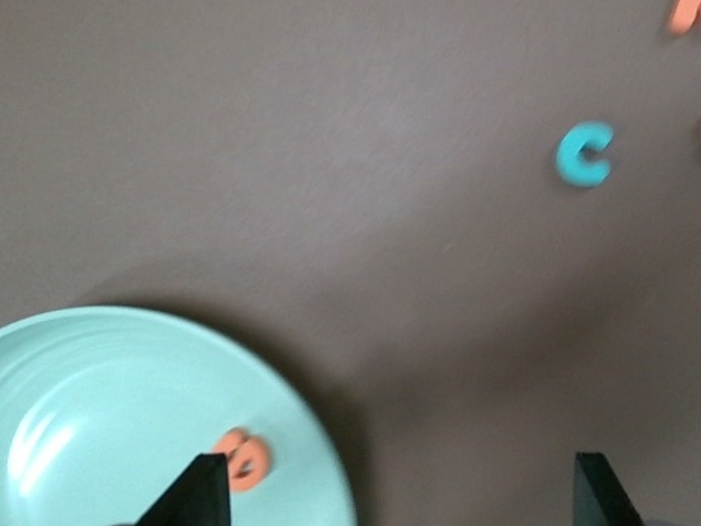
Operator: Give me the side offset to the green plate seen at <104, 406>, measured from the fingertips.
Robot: 139mm to the left.
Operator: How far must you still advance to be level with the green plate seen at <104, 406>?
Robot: 91mm.
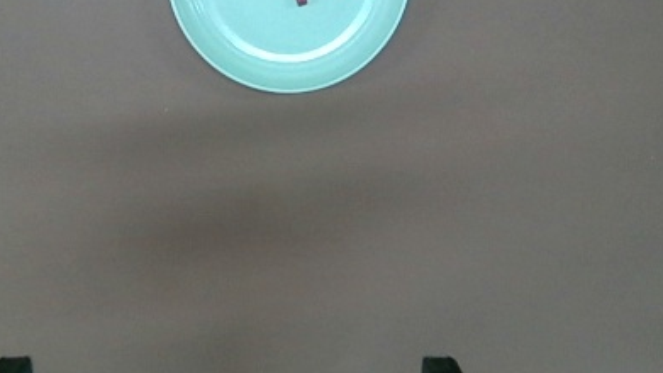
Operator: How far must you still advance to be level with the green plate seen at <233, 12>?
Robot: 402mm.
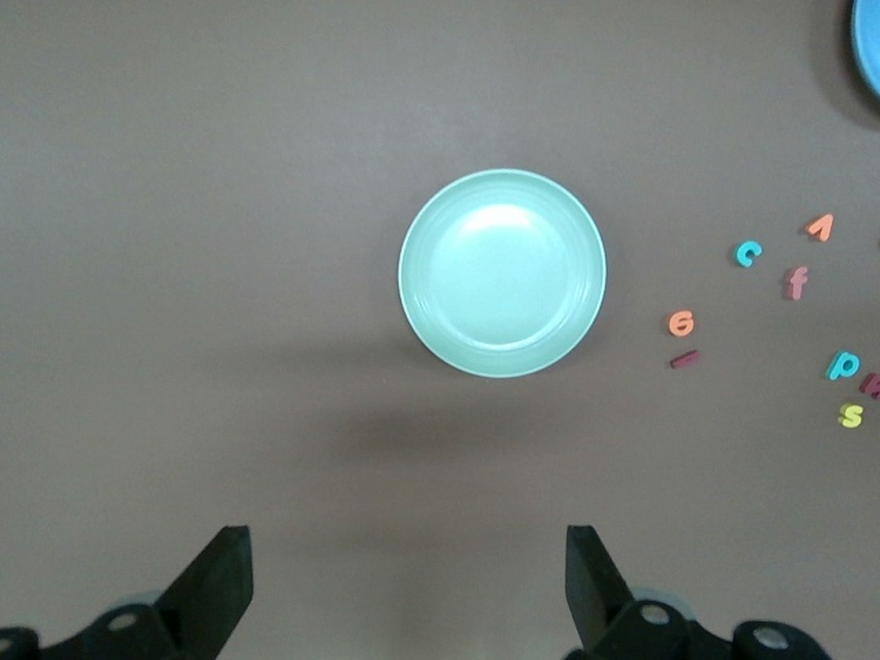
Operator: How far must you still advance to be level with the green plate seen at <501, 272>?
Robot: 372mm.
